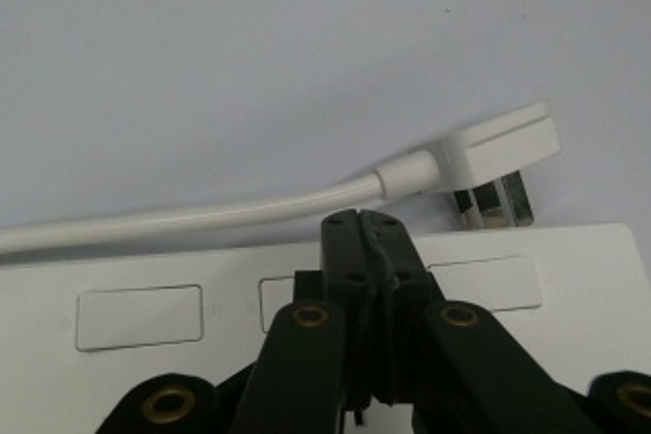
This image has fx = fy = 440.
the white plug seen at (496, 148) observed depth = 12.1 cm
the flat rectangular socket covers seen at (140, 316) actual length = 2.9 cm
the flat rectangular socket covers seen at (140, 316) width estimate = 1.3 cm
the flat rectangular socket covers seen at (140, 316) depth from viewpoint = 10.7 cm
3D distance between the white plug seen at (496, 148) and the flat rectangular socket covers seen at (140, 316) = 10.3 cm
